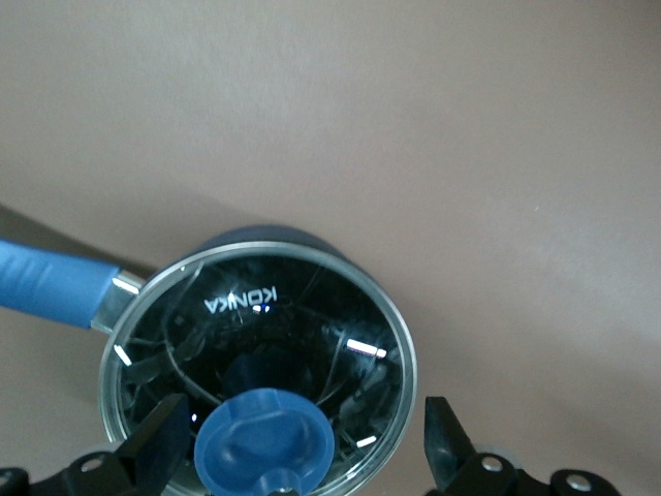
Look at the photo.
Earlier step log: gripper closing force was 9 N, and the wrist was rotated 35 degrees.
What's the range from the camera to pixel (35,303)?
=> 19.6 cm.
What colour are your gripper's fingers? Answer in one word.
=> Black
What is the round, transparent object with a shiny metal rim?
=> It is a glass lid on a pan.
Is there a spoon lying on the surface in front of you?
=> No, there is no spoon in view.
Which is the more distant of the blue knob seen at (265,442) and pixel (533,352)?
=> Pixel (533,352).
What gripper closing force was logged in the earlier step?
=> 9 N
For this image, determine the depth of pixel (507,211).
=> 31.4 cm.
